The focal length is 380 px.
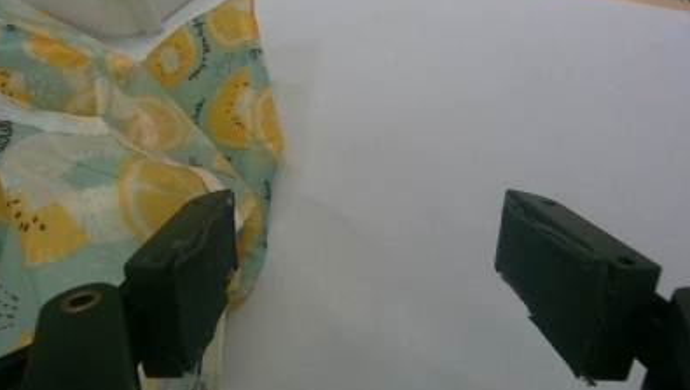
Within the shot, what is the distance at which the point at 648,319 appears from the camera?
65 mm

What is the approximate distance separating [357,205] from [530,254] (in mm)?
120

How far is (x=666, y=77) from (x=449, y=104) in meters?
0.150

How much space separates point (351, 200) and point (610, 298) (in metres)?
0.144

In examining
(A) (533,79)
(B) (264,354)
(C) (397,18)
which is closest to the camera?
(B) (264,354)

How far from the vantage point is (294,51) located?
27.7 cm

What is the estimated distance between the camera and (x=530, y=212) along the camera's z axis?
88 millimetres

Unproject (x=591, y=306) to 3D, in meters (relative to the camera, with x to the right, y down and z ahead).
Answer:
(0.044, 0.020, 0.069)

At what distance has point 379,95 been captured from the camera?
0.818ft

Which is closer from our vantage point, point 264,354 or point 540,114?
point 264,354

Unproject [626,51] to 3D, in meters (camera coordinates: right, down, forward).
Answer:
(0.201, -0.103, 0.274)

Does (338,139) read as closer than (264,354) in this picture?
No

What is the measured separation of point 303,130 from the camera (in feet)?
0.763

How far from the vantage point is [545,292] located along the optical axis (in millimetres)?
82

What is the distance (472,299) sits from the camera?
0.173 metres

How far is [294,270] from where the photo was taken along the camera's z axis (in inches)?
7.13

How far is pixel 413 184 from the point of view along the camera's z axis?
209 mm

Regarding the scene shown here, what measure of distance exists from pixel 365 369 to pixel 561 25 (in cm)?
29.0

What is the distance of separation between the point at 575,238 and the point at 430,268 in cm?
11.0

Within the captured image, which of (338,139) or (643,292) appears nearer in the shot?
(643,292)

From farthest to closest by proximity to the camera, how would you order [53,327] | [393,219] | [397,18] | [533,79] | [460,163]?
[397,18] > [533,79] > [460,163] > [393,219] > [53,327]

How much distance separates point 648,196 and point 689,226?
0.070ft

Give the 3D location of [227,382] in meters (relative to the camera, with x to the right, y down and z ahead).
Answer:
(-0.048, 0.076, 0.153)
